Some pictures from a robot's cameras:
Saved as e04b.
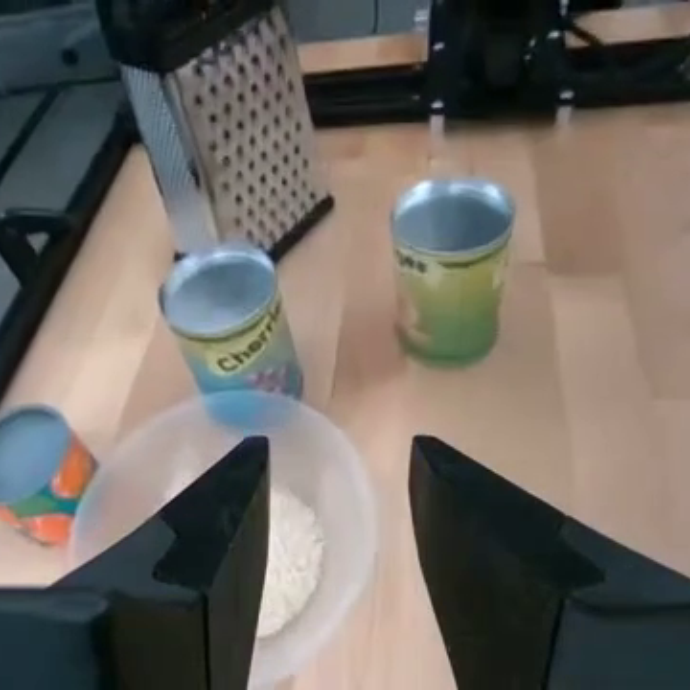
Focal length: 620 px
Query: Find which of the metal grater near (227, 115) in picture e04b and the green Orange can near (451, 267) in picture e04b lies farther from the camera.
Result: the metal grater
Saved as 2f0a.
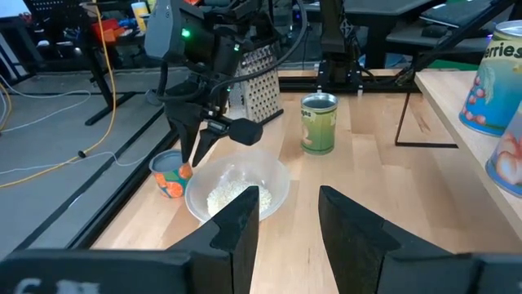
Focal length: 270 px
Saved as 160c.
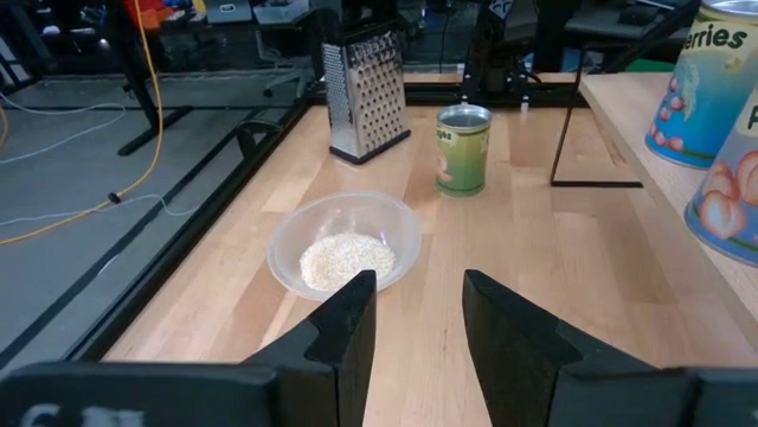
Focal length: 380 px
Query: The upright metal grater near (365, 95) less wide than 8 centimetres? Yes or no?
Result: no
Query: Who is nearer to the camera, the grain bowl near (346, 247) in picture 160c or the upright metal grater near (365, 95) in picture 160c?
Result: the grain bowl
